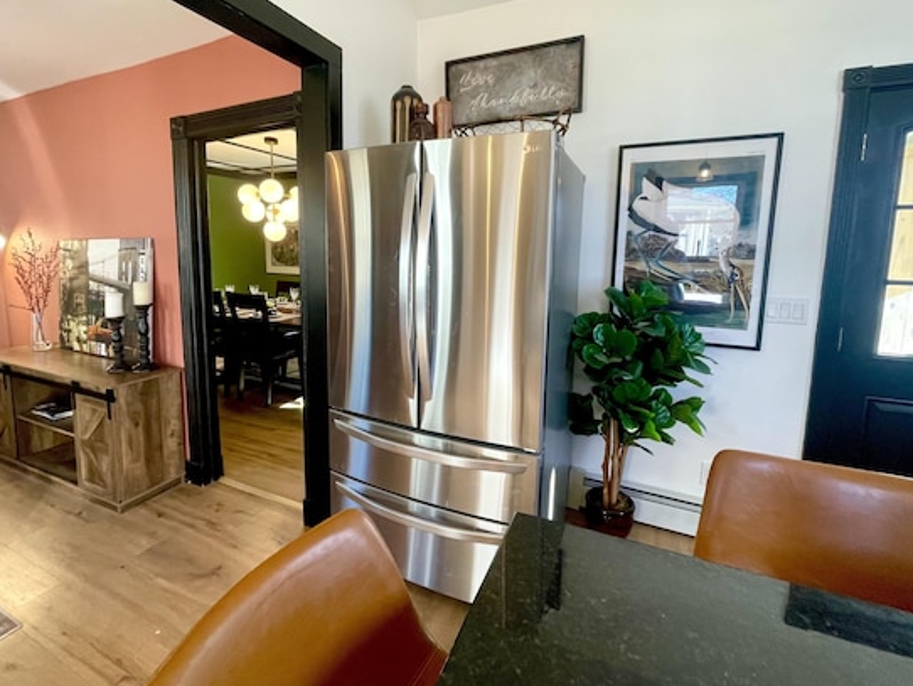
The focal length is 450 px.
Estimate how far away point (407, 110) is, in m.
1.888
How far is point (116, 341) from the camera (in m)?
2.596
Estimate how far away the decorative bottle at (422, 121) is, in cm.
182.3
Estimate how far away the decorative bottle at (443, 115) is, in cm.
187.5
